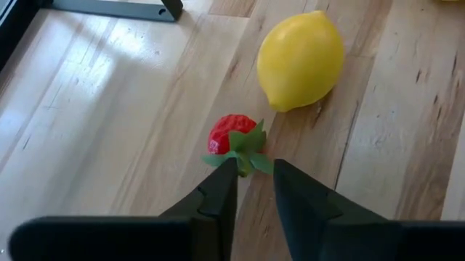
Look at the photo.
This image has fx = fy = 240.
<question>A tool is carried from the yellow lemon straight over to the small red strawberry near (229, 135). Does it head right or left in the picture?</question>
<answer>Left.</answer>
<question>If the yellow lemon were stacked directly on top of the small red strawberry near (229, 135), which way would the yellow lemon have to shift sideways in the image: right or left?</question>
<answer>Left.</answer>
<question>Picture a shutter sliding up over the image from the bottom. Which gets covered first: the small red strawberry near (229, 135) or the yellow lemon?</question>
<answer>The small red strawberry.</answer>
